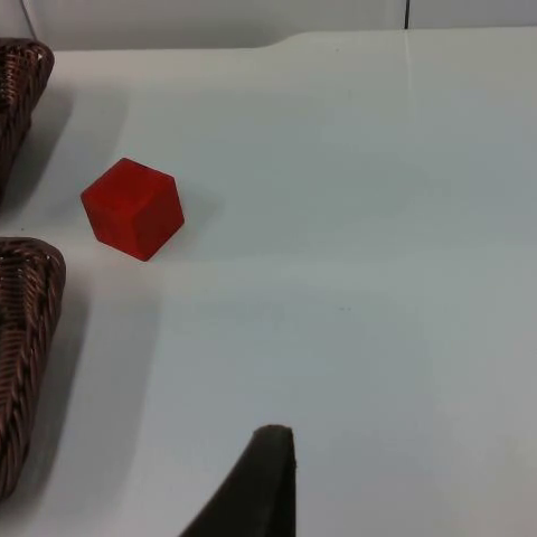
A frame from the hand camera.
Q: Would panning the wrist camera slightly right bring the wicker weave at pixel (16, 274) nearer the image centre?
A: no
Q: Scanning this image left to right, as in English, would you reach the wicker weave after or before the centre?
A: before
